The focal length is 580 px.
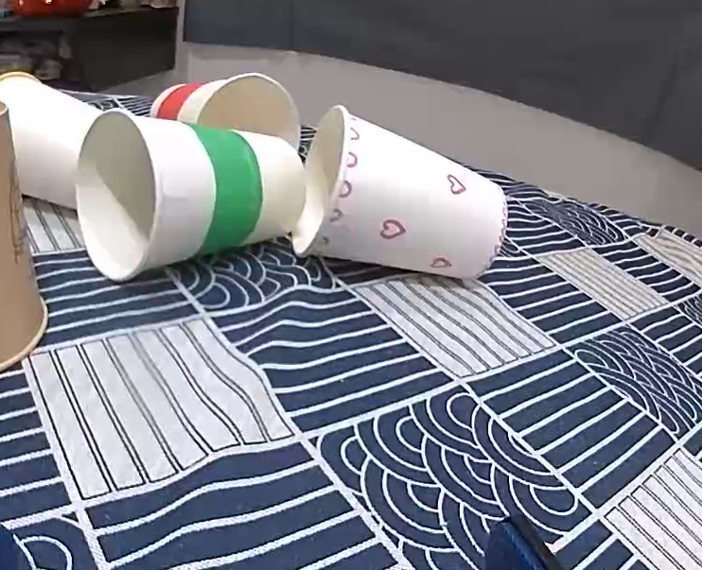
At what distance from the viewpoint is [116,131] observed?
0.751 feet

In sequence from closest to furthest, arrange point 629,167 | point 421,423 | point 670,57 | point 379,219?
point 421,423 < point 379,219 < point 670,57 < point 629,167

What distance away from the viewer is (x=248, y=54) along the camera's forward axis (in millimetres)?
1058

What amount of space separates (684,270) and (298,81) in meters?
0.830

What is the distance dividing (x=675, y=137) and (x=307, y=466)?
41.19 inches

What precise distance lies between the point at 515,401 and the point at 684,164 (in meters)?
0.971

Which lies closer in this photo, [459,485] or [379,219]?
[459,485]

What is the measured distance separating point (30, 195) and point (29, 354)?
0.134 meters

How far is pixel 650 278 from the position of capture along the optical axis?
37.9cm

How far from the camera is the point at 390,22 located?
0.971m

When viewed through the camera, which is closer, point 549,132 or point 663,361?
point 663,361

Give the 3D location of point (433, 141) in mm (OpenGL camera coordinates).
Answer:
(159, 268, -1058)

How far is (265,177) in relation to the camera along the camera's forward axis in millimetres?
251

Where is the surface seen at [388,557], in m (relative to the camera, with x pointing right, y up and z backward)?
(0.012, -0.072, -0.145)

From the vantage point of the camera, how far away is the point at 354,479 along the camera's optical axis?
167 mm

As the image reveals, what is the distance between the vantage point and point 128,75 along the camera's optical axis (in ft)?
3.115

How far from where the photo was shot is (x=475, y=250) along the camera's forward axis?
0.270m
